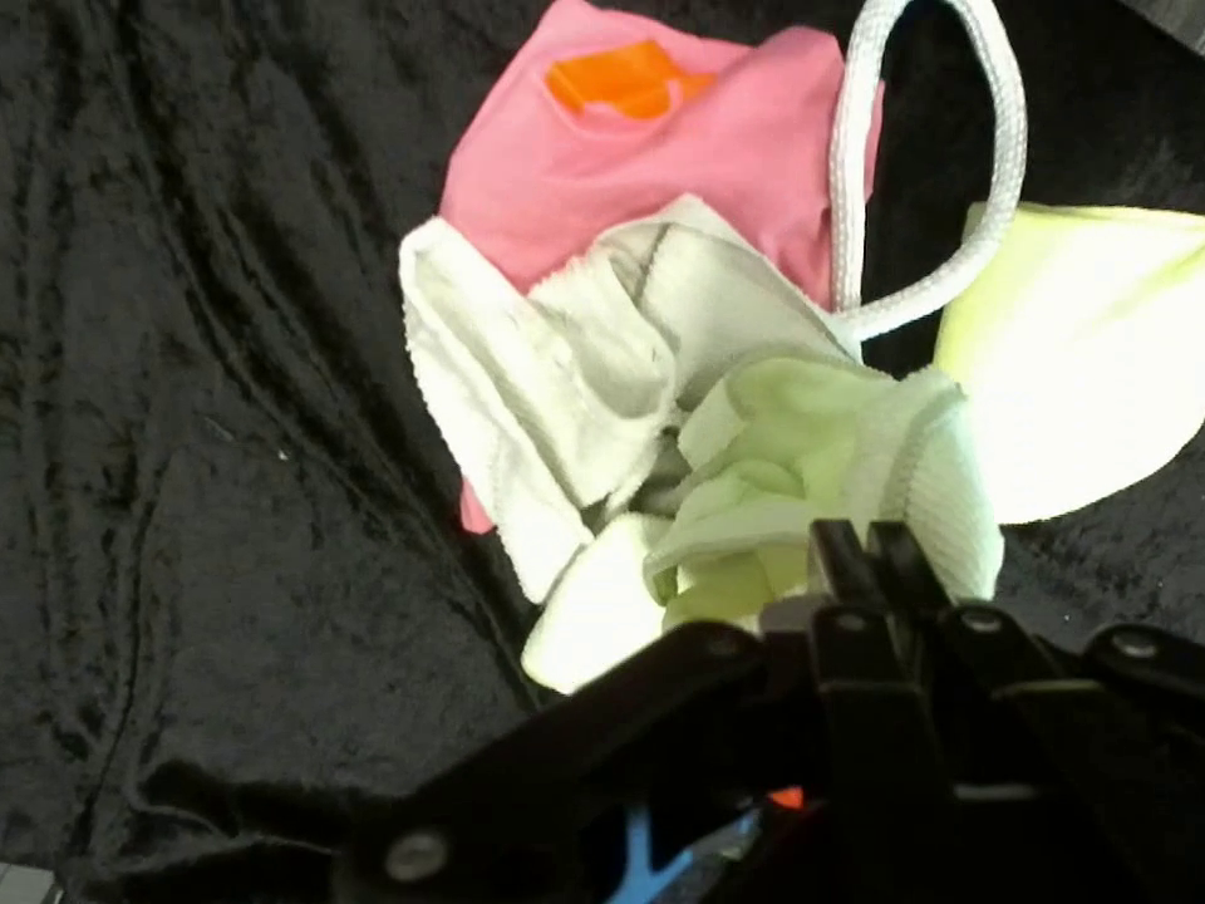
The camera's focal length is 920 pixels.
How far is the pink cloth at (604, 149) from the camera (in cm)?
35.7
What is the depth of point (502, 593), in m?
0.46
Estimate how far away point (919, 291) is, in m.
0.39
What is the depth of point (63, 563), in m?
0.42
